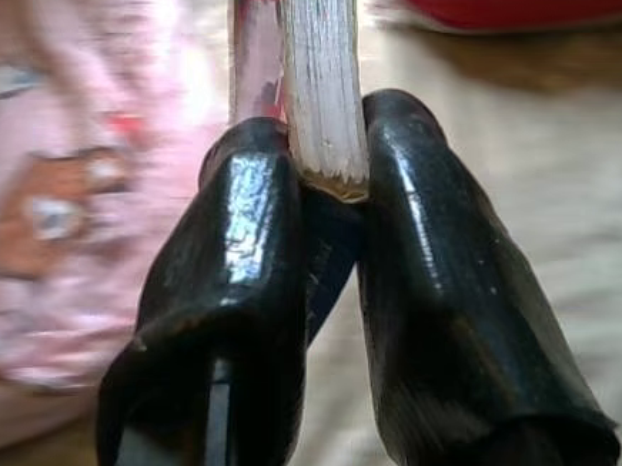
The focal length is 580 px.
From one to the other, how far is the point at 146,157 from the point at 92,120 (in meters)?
0.14

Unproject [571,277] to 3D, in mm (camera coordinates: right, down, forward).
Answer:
(218, 37, 484)

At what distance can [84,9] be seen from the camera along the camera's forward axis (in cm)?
87.0

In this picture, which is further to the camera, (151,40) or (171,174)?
(151,40)

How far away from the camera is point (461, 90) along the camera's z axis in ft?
2.17

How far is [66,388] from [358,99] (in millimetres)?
425

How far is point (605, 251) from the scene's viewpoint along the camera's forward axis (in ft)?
1.62

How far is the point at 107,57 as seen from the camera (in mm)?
778

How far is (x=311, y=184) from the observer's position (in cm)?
7.2

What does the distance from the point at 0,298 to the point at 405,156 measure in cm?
55.3

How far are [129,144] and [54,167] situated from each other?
96 millimetres

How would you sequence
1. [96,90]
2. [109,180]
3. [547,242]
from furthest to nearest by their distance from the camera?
1. [96,90]
2. [109,180]
3. [547,242]

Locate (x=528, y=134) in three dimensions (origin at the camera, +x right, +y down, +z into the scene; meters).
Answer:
(0.230, -0.105, 0.601)

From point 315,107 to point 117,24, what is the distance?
86.4cm

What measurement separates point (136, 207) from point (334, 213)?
0.53 meters

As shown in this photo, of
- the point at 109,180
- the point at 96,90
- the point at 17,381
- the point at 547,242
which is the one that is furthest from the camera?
the point at 96,90

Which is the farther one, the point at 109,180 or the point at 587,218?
the point at 109,180

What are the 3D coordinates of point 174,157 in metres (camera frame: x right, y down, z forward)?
(-0.146, -0.080, 0.598)

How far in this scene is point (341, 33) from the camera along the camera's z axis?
0.252 ft

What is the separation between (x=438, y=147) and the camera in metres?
0.07

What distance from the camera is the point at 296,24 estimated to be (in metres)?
0.08

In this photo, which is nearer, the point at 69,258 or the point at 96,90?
the point at 69,258

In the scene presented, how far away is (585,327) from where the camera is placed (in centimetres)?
45.4
